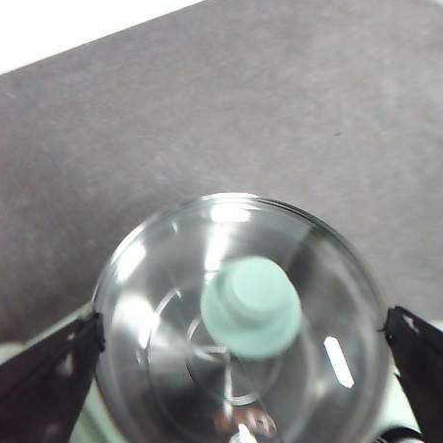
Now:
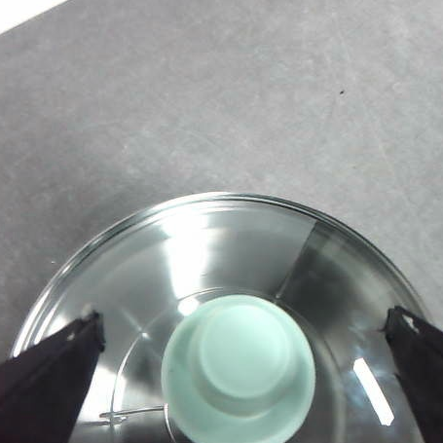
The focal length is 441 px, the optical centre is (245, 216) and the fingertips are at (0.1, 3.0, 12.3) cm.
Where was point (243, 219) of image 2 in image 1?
[258, 217]
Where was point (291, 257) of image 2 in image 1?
[291, 251]
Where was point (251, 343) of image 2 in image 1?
[264, 281]
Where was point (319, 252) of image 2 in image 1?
[313, 251]
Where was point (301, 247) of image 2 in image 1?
[299, 245]
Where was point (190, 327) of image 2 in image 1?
[223, 273]
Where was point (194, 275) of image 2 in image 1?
[217, 255]
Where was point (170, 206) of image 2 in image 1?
[207, 200]
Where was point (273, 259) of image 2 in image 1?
[276, 251]
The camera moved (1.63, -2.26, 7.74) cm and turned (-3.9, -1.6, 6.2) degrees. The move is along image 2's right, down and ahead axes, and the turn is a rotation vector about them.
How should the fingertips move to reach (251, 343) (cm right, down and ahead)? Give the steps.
In image 1: (264, 281)
Lens distortion: small
Without the rotation = (264, 281) rotated by (3.9, 1.6, -6.2) degrees = (281, 248)
Shift in y = 248 - 343 = -95 px
Pixels from centre = 248 - 216 = 32 px
Depth = (focal length * move down - pixels from centre * move ahead) / shift = (441 * (-2.26) - 32 * 7.74) / (-95) = (-996.66 - 247.68) / (-95) = -1244.34 / (-95) = 13.1 cm
Right of the camera = (x - centre x) * depth / focal length = (251 - 245) * 13.1 / 441 = 0.2 cm
Down from the camera = (y - centre y) * depth / focal length = (343 - 216) * 13.1 / 441 = 3.8 cm
From the fingertips = (right, down, depth) - fingertips = (0.2, 3.8, 13.1) - (0.1, 3.0, 12.3) = (0.1, 0.8, 0.8) cm
Is that point where the fingertips would close? maybe
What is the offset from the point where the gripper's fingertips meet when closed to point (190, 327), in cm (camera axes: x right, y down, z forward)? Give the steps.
In image 1: (223, 273)
Lens distortion: small
Without the rotation = (223, 273) rotated by (3.9, 1.6, -6.2) degrees = (240, 244)
Shift in y = 244 - 327 = -83 px
Pixels from centre = 244 - 216 = 28 px
Depth = (focal length * move down - pixels from centre * move ahead) / shift = (441 * (-2.26) - 28 * 7.74) / (-83) = (-996.66 - 216.72) / (-83) = -1213.38 / (-83) = 14.6 cm
Right of the camera = (x - centre x) * depth / focal length = (190 - 245) * 14.6 / 441 = -1.8 cm
Down from the camera = (y - centre y) * depth / focal length = (327 - 216) * 14.6 / 441 = 3.7 cm
From the fingertips = (right, down, depth) - fingertips = (-1.8, 3.7, 14.6) - (0.1, 3.0, 12.3) = (-1.9, 0.7, 2.3) cm
Is that point where the fingertips would close? no
